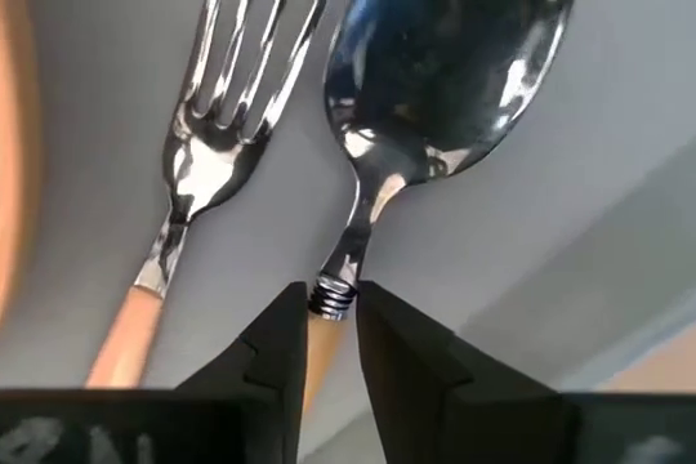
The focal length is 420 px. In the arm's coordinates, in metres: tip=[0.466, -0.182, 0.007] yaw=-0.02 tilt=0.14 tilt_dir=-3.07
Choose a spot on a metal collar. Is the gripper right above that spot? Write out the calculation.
Metal collar: pixel (331, 297)
Spot straight below the gripper: (333, 303)
Error right in the image ≈ 0.000 m
Error up in the image ≈ 0.004 m
Image right, in the arm's axes = (cos(yaw), sin(yaw)) = (cos(-0.02), sin(-0.02)) = (1.000, -0.020)
Image up, in the arm's axes = (-sin(yaw), cos(yaw)) = (0.020, 1.000)
Move = error right × image right + error up × image up = 0.000 × (1.000, -0.020) + 0.004 × (0.020, 1.000) = (0.000, 0.004) m
Target = tip + move = (0.466, -0.182) + (0.000, 0.004) = (0.466, -0.178) m
Distance to move = √(0.000² + 0.004²) = 0.004 m
Lined up (within 0.02 m)? 0.004 < 0.02, so yes
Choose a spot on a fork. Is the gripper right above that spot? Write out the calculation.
Fork: pixel (204, 142)
Spot straight below the gripper: (333, 303)
Error right in the image ≈ -0.031 m
Error up in the image ≈ 0.041 m
Image right, in the arm's axes = (cos(yaw), sin(yaw)) = (cos(-0.02), sin(-0.02)) = (1.000, -0.020)
Image up, in the arm's axes = (-sin(yaw), cos(yaw)) = (0.020, 1.000)
Move = error right × image right + error up × image up = -0.031 × (1.000, -0.020) + 0.041 × (0.020, 1.000) = (-0.030, 0.042) m
Target = tip + move = (0.466, -0.182) + (-0.030, 0.042) = (0.436, -0.140) m
Distance to move = √((-0.030)² + 0.042²) = 0.052 m
Lined up (within 0.02 m)? 0.052 ≥ 0.02, so no
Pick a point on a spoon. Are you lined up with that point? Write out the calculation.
Spoon: pixel (447, 77)
Spot straight below the gripper: (333, 303)
Error right in the image ≈ 0.021 m
Error up in the image ≈ 0.055 m
Image right, in the arm's axes = (cos(yaw), sin(yaw)) = (cos(-0.02), sin(-0.02)) = (1.000, -0.020)
Image up, in the arm's axes = (-sin(yaw), cos(yaw)) = (0.020, 1.000)
Move = error right × image right + error up × image up = 0.021 × (1.000, -0.020) + 0.055 × (0.020, 1.000) = (0.022, 0.055) m
Target = tip + move = (0.466, -0.182) + (0.022, 0.055) = (0.488, -0.127) m
Distance to move = √(0.022² + 0.055²) = 0.059 m
Lined up (within 0.02 m)? 0.059 ≥ 0.02, so no
